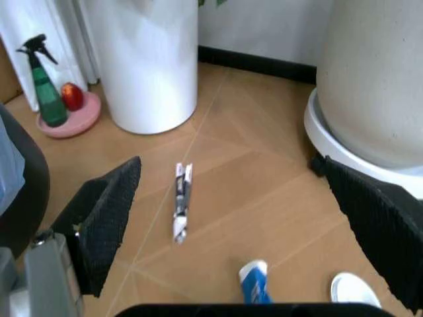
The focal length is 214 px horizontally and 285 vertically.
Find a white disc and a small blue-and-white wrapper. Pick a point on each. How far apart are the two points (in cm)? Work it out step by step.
White disc: at (355, 289), depth ≈ 42.9 cm
Small blue-and-white wrapper: at (254, 280), depth ≈ 40.2 cm
Difference across the image ≈ 21.4 cm
Depth difference = 42.9 - 40.2 = 2.7 cm
Straight-line distance = sqrt(difference across the image^2 + depth difference^2) = sqrt(21.4^2 + 2.7^2) = 21.6 cm
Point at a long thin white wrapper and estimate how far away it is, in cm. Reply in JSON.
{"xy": [181, 200], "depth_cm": 52.7}
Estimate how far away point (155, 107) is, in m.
0.70
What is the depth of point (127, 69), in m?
0.63
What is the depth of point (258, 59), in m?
0.99
